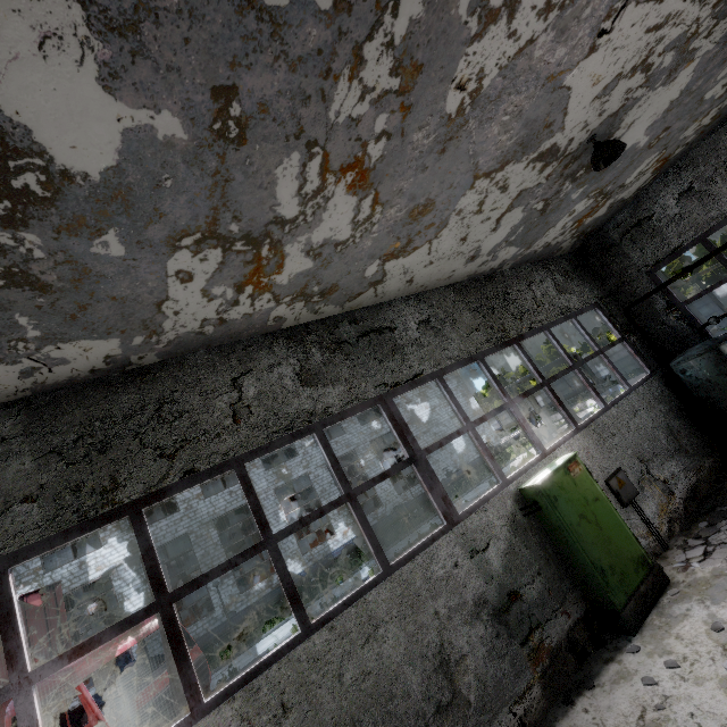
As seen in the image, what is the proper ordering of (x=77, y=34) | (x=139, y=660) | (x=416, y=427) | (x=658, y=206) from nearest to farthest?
1. (x=77, y=34)
2. (x=658, y=206)
3. (x=139, y=660)
4. (x=416, y=427)

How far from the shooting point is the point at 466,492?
25.4 m

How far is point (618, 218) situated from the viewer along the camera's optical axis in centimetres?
1046

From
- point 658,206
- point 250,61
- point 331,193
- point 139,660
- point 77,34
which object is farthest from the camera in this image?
point 139,660

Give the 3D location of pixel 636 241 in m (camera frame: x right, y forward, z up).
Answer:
(7.72, 10.27, 3.45)

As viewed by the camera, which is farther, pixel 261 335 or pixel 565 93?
pixel 261 335

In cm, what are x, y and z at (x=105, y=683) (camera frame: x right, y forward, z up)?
(-1411, 1984, -1746)

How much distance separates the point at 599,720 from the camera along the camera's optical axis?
4566mm

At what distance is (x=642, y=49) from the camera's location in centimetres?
477

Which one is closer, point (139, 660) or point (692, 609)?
point (692, 609)

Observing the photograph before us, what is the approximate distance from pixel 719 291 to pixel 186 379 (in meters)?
45.4

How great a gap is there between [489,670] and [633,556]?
3260 mm

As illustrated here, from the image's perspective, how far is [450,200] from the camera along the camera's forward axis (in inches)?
221

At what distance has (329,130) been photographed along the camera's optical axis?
11.6ft

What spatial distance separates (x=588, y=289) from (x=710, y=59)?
578cm

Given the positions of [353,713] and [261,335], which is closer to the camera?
[353,713]

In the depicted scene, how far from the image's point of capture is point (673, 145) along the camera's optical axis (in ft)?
26.6

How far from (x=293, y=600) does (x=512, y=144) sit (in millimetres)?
6892

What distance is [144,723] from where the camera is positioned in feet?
24.3

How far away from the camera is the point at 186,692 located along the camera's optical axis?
3.97 metres

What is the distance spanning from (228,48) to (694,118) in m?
9.53

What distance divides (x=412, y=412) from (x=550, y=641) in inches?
1159

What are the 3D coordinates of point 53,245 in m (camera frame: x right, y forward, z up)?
(-2.71, 3.18, 1.03)
